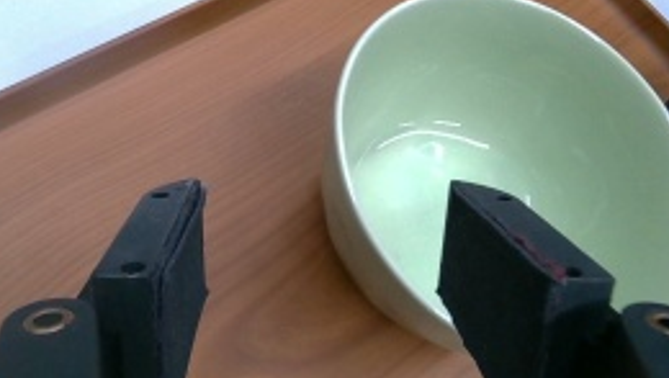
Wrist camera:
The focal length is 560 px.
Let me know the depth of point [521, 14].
Roughly 7.9 inches
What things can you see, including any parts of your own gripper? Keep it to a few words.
A light green bowl, a wood-grain surface, two dark gripper fingers
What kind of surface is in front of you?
It is a brown surface with a wood grain look.
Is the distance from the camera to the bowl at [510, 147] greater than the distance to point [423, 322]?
Yes
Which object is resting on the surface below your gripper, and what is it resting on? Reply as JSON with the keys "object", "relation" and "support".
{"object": "pale green bowl", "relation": "on", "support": "brown wooden surface"}
